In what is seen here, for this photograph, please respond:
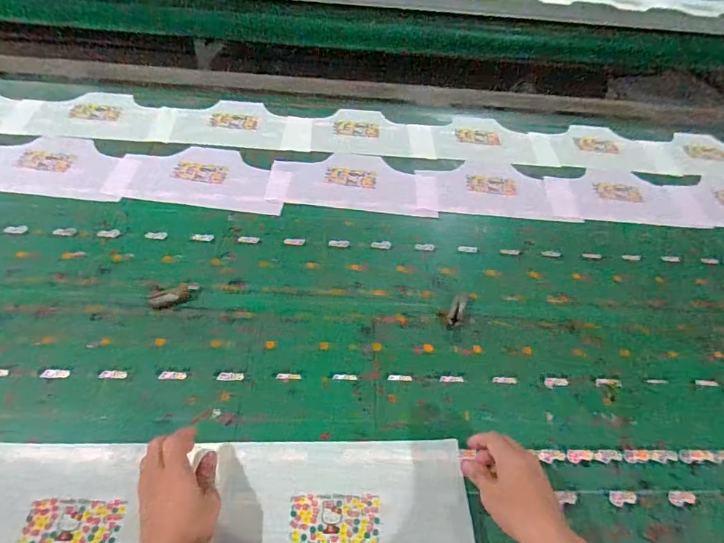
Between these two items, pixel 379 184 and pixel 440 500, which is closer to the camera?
pixel 440 500

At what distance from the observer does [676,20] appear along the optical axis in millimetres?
1458

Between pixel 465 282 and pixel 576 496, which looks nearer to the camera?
pixel 576 496

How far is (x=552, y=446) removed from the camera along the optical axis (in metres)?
0.60

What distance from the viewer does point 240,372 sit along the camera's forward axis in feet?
2.05

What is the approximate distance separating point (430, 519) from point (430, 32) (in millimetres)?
1465

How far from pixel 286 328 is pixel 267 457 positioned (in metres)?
0.19

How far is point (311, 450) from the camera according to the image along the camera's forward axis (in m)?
0.56

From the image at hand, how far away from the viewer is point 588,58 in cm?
149.1

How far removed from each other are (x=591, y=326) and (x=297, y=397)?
1.536ft

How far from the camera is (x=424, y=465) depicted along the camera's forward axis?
55.4 centimetres

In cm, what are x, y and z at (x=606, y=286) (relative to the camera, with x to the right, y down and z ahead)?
(40.8, 2.5, 76.2)

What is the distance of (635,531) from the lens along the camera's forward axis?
533 millimetres

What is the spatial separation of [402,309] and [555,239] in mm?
321

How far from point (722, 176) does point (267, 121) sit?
978 mm

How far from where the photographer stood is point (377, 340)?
26.33 inches

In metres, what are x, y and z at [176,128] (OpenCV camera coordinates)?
(-0.380, -0.294, 0.937)

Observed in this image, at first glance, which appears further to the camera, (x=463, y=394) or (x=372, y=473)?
(x=463, y=394)

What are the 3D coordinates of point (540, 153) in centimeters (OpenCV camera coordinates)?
(38.9, -25.8, 99.5)

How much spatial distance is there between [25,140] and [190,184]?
344mm

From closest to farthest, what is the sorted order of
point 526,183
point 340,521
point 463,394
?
point 340,521 < point 463,394 < point 526,183

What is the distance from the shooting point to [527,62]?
1.47 metres

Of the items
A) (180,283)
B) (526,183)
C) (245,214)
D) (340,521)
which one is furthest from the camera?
(526,183)
